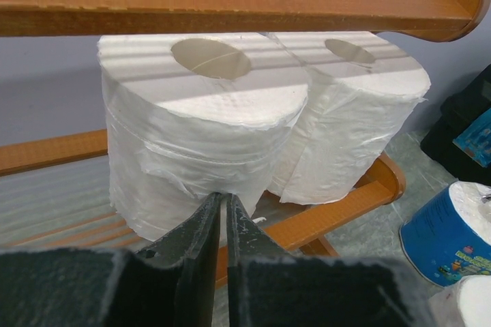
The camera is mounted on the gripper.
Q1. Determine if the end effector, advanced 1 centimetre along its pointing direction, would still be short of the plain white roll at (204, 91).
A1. yes

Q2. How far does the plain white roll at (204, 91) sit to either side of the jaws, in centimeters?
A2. 0.7 centimetres to the left

